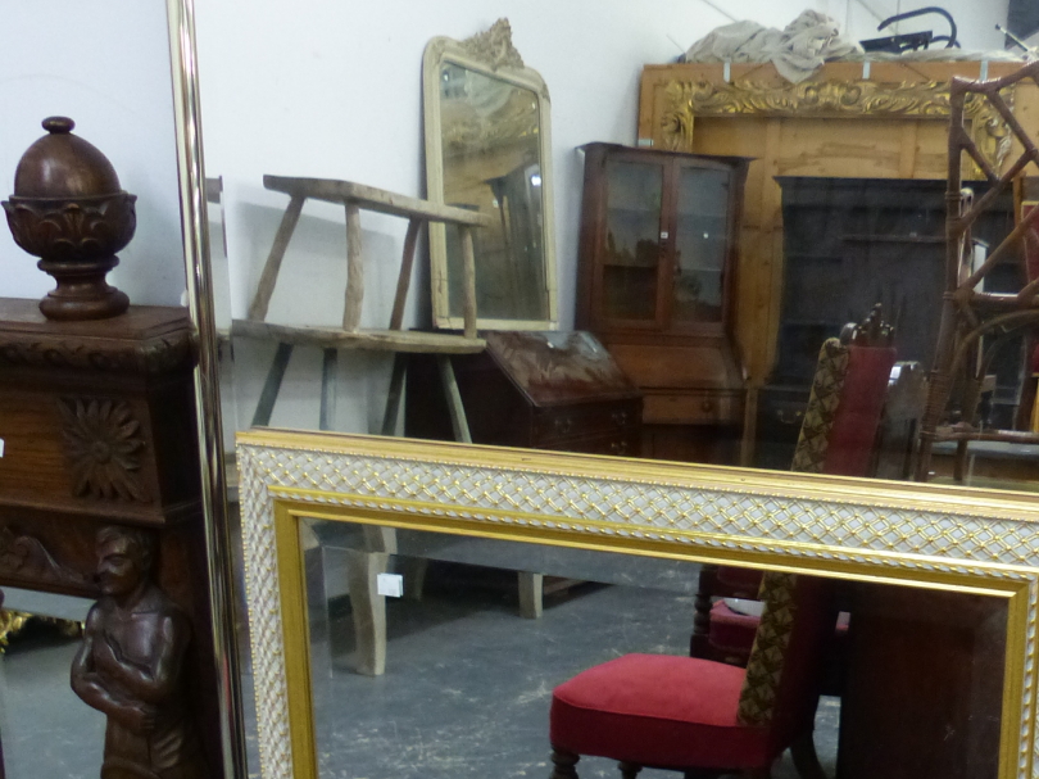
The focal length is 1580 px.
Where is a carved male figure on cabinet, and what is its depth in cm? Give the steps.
Pixel: (134, 657)
Edges: (122, 526), (143, 766)
Apparent span = sqrt((143 - 122)^2 + (766 - 526)^2) = 241 px
True span: about 20.0 cm
Depth = focal length * true span / apparent span = 1580 * 20.0 / 241 = 131.1 cm
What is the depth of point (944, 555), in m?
1.080
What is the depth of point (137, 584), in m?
1.309
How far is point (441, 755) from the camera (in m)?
1.295
